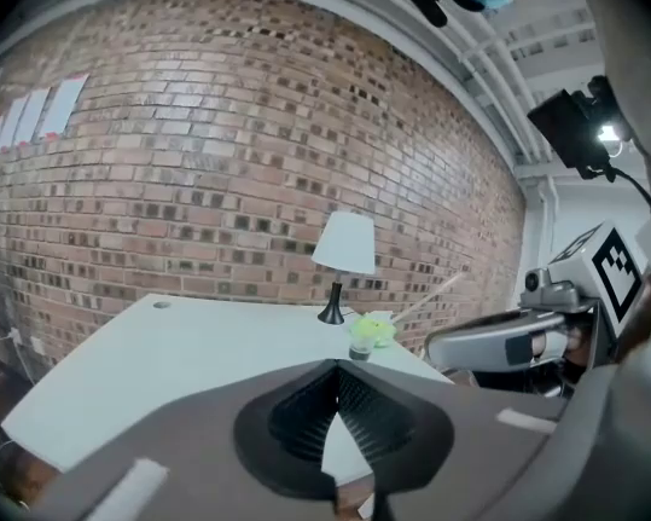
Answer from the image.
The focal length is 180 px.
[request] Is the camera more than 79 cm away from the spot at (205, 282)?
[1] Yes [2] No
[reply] 2
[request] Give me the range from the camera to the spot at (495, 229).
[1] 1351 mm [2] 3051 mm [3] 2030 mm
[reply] 1
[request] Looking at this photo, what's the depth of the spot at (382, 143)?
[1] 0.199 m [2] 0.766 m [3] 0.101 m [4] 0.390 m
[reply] 2
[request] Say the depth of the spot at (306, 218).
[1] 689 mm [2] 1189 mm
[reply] 1
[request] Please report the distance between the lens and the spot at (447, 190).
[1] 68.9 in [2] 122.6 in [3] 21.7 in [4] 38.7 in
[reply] 4
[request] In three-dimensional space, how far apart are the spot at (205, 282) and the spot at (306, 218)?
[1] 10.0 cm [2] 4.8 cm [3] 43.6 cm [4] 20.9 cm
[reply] 3
